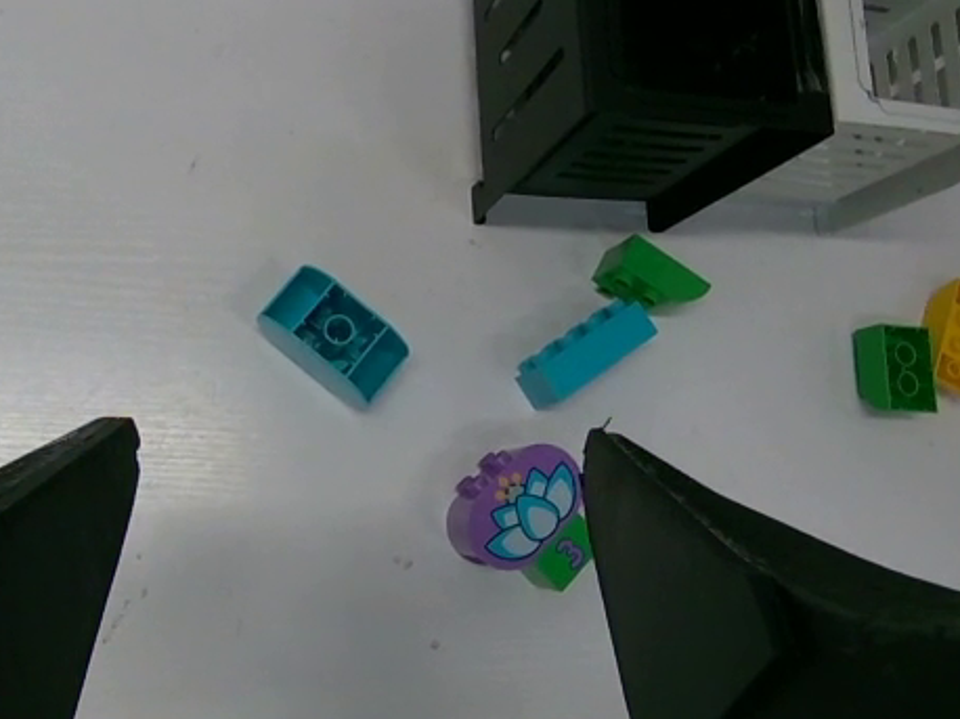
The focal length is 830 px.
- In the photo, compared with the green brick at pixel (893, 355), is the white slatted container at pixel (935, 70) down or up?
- Up
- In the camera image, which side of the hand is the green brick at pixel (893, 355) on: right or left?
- Right
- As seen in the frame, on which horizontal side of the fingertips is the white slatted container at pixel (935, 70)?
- Right
